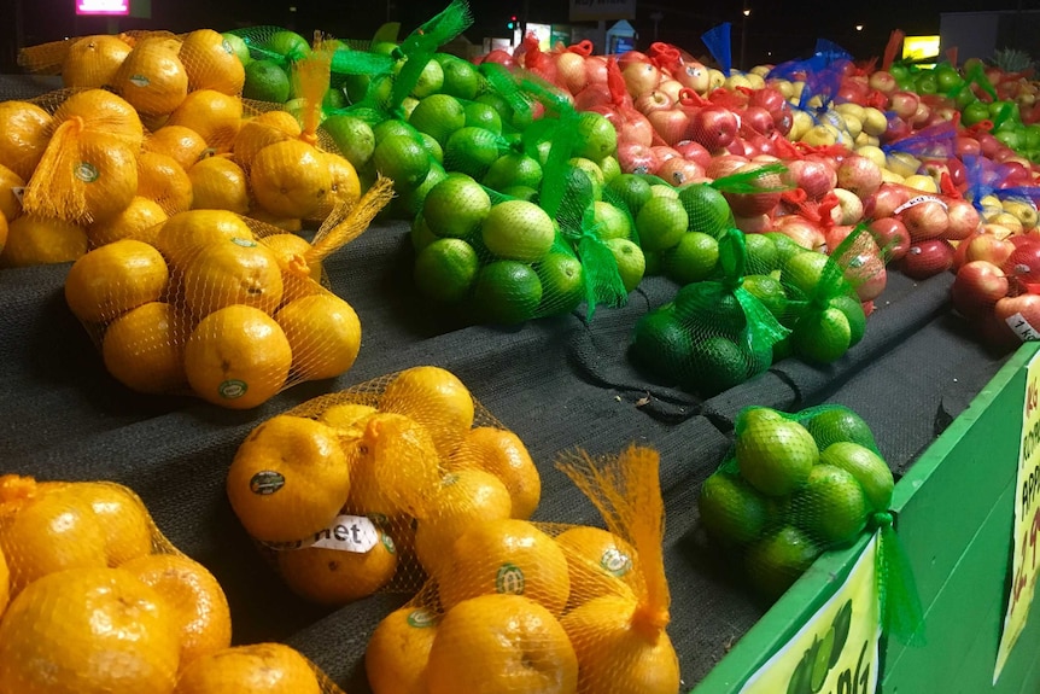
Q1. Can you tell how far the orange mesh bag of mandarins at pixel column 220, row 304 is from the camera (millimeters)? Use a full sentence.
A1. In this image, the depth of the orange mesh bag of mandarins at pixel column 220, row 304 is roughly 793 millimeters.

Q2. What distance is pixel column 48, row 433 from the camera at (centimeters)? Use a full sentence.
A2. The camera is separated from pixel column 48, row 433 by 78.6 centimeters.

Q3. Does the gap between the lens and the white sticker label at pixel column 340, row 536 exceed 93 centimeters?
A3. no

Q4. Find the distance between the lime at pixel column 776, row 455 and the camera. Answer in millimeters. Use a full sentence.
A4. From the viewpoint of this photo, the lime at pixel column 776, row 455 is 858 millimeters away.

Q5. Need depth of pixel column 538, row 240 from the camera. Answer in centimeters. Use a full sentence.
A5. The distance from the camera to pixel column 538, row 240 is 103.3 centimeters.

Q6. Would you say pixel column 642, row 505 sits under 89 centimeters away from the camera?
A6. yes

